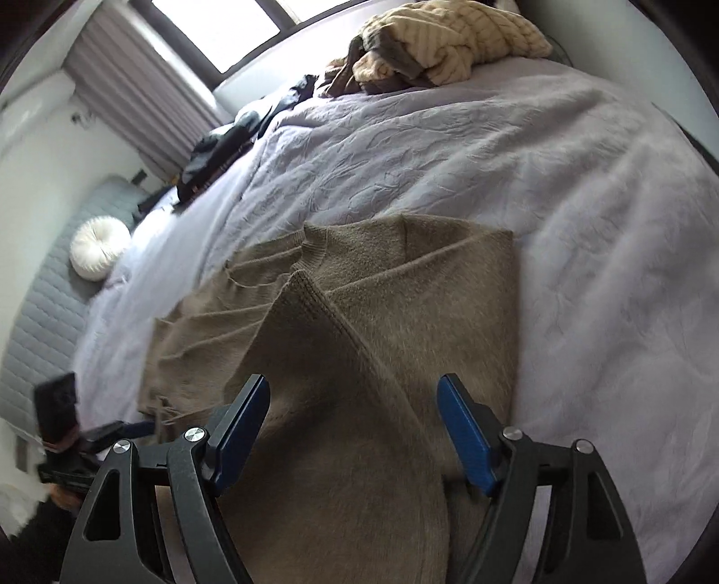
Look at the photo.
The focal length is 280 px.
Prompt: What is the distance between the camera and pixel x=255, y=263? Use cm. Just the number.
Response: 29.2

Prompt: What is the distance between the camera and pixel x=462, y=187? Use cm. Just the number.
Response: 20.0

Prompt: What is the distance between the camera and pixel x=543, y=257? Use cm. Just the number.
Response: 14.6

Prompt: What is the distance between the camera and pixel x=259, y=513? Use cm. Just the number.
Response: 14.2

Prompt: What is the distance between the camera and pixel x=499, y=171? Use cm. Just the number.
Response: 18.6

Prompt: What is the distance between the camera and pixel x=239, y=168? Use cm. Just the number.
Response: 57.4

